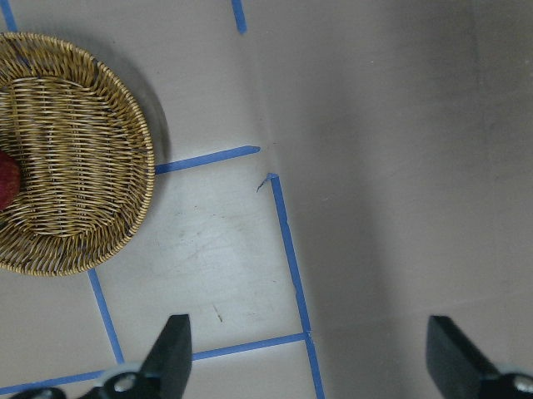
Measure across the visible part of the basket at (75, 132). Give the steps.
Real size ~ 22.5 cm
Edges: (77, 47), (77, 272)
Size in pixels = 272 - 47 = 225 px
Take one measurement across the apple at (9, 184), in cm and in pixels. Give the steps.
Real size ~ 4.9 cm
Edges: (9, 156), (9, 204)
Size in pixels = 204 - 156 = 48 px
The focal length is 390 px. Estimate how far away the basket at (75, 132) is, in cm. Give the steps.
Distance = focal length * real size / size in pixels = 390 * 22.5 / 225 = 39.0 cm
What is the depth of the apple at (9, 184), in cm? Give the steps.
Distance = focal length * real size / size in pixels = 390 * 4.9 / 48 = 39.8 cm
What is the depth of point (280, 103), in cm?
41.1
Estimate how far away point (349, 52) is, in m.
0.401
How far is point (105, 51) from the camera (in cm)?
39.9
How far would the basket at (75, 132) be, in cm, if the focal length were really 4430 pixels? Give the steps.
Distance = focal length * real size / size in pixels = 4430 * 22.5 / 225 = 443.0 cm
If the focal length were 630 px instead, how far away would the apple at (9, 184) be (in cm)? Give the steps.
Distance = focal length * real size / size in pixels = 630 * 4.9 / 48 = 64.3 cm
